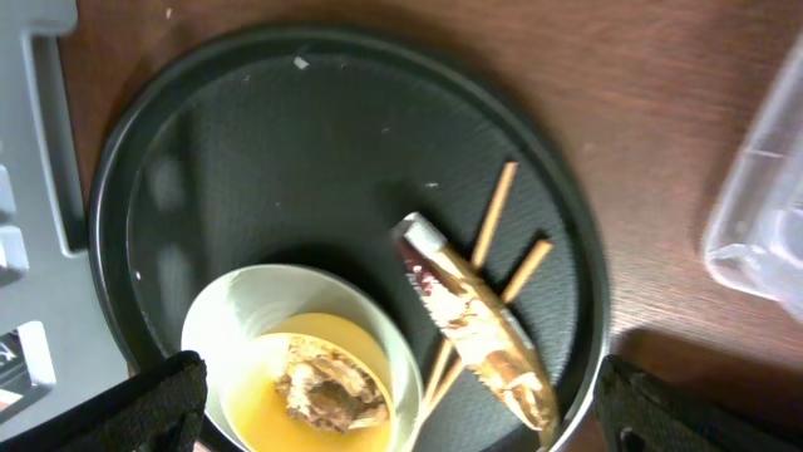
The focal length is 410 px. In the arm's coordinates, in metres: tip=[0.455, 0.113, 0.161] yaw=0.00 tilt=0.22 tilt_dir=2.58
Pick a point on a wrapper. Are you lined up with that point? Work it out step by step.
Wrapper: pixel (472, 318)
Going straight down, the gripper lands at: (449, 200)
Offset right in the picture ≈ 0.018 m
Offset up in the picture ≈ -0.063 m
Picture right, in the arm's axes = (cos(yaw), sin(yaw)) = (cos(0.00), sin(0.00)) = (1.000, 0.000)
Picture up, in the arm's axes = (-sin(yaw), cos(yaw)) = (0.000, 1.000)
Move = offset right × picture right + offset up × picture up = 0.018 × (1.000, 0.000) + (-0.063) × (0.000, 1.000) = (0.018, -0.063) m
New position = tip + move = (0.455, 0.113) + (0.018, -0.063) = (0.473, 0.050) m
Distance to move = √(0.018² + (-0.063)²) = 0.066 m
Lined up (within 0.02 m)? 0.066 ≥ 0.02, so no
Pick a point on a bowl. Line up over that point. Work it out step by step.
Bowl: pixel (264, 294)
Going straight down, the gripper lands at: (449, 200)
Offset right in the picture ≈ -0.129 m
Offset up in the picture ≈ -0.075 m
Picture right, in the arm's axes = (cos(yaw), sin(yaw)) = (cos(0.00), sin(0.00)) = (1.000, 0.000)
Picture up, in the arm's axes = (-sin(yaw), cos(yaw)) = (0.000, 1.000)
Move = offset right × picture right + offset up × picture up = -0.129 × (1.000, 0.000) + (-0.075) × (0.000, 1.000) = (-0.129, -0.075) m
New position = tip + move = (0.455, 0.113) + (-0.129, -0.075) = (0.326, 0.038) m
Distance to move = √((-0.129)² + (-0.075)²) = 0.149 m
Lined up already (within 0.02 m)? 0.149 ≥ 0.02, so no
